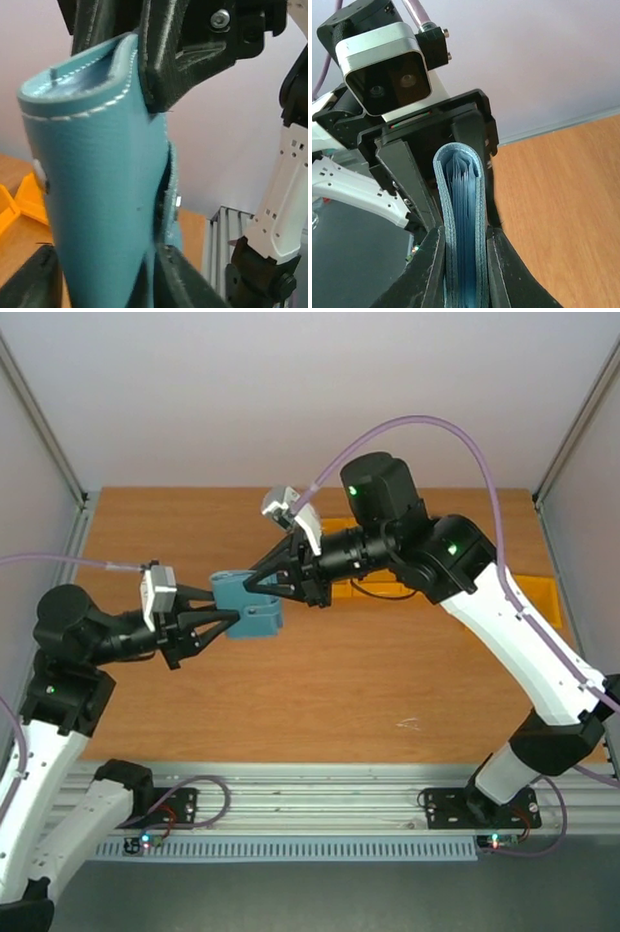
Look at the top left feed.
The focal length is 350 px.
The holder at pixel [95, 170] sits 44 millimeters from the gripper's fingertips.
